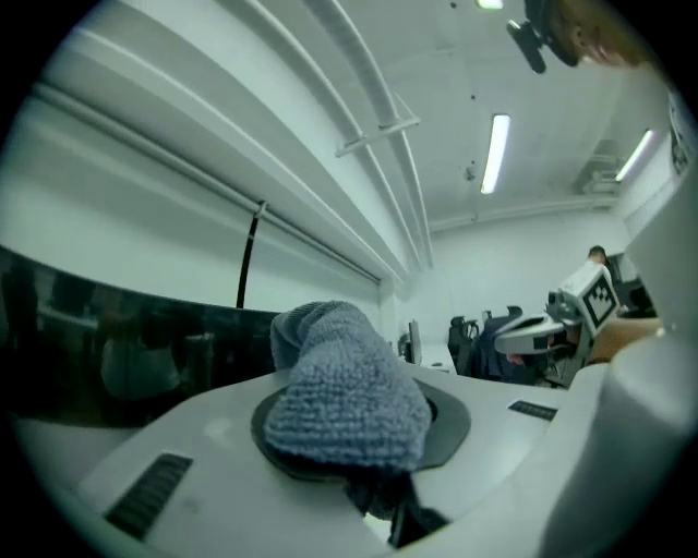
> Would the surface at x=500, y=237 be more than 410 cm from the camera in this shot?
No.
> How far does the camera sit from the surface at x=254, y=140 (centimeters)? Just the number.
56.3
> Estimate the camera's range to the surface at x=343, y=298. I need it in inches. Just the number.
54.2
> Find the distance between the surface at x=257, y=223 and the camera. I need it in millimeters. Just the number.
760
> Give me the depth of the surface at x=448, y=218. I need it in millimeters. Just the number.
2613
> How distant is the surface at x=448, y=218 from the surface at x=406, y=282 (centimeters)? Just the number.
141.3
